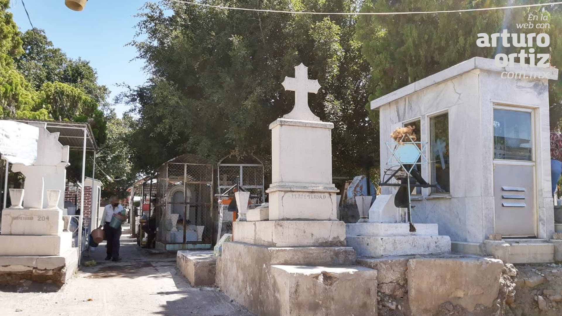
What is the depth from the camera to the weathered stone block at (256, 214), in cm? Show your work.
Edge pixels: (246, 214), (268, 214)
Actual size parallel to the image plane ≈ 33.4 cm
Apparent size = 268 - 246 = 22 px
Focal length ≈ 450 px
Distance from the camera = focal length × actual size / apparent size = 450 × 33.4 / 22 = 683.2 cm
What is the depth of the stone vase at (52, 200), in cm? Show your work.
Edge pixels: (53, 189), (53, 208)
Actual size parallel to the image plane ≈ 34.9 cm
Apparent size = 208 - 189 = 19 px
Distance from the camera = focal length × actual size / apparent size = 450 × 34.9 / 19 = 826.6 cm
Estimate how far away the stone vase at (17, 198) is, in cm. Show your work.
Edge pixels: (16, 188), (16, 208)
Actual size parallel to the image plane ≈ 35.4 cm
Apparent size = 208 - 188 = 20 px
Distance from the camera = focal length × actual size / apparent size = 450 × 35.4 / 20 = 796.5 cm
